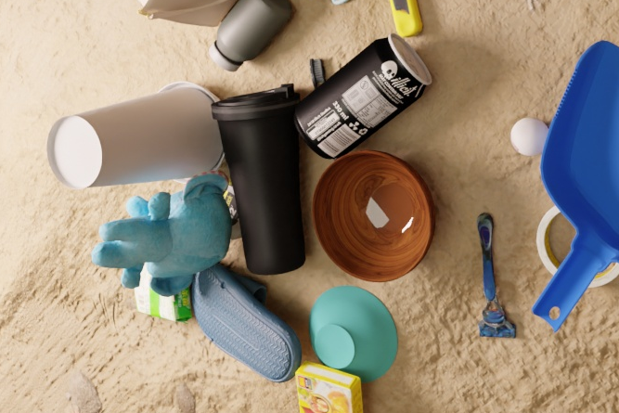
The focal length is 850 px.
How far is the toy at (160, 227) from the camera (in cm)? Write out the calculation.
Edge pixels: (98, 231), (231, 230)
Real size across the view ≈ 16.0 cm
Size in pixels = √((231 − 98)² + (231 − 230)²) = 133 px
Depth = focal length × real size / size in pixels = 850 × 16.0 / 133 = 102.3 cm
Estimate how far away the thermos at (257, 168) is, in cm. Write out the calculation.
Edge pixels: (252, 93), (292, 270)
Real size across the view ≈ 21.8 cm
Size in pixels = √((292 − 252)² + (270 − 93)²) = 181 px
Depth = focal length × real size / size in pixels = 850 × 21.8 / 181 = 102.4 cm
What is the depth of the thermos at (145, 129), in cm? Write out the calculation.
Edge pixels: (47, 144), (218, 126)
Real size across the view ≈ 20.6 cm
Size in pixels = √((218 − 47)² + (144 − 126)²) = 172 px
Depth = focal length × real size / size in pixels = 850 × 20.6 / 172 = 101.8 cm
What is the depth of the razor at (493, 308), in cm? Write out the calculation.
Edge pixels: (483, 212), (499, 337)
Real size across the view ≈ 13.9 cm
Size in pixels = √((499 − 483)² + (337 − 212)²) = 126 px
Depth = focal length × real size / size in pixels = 850 × 13.9 / 126 = 93.8 cm
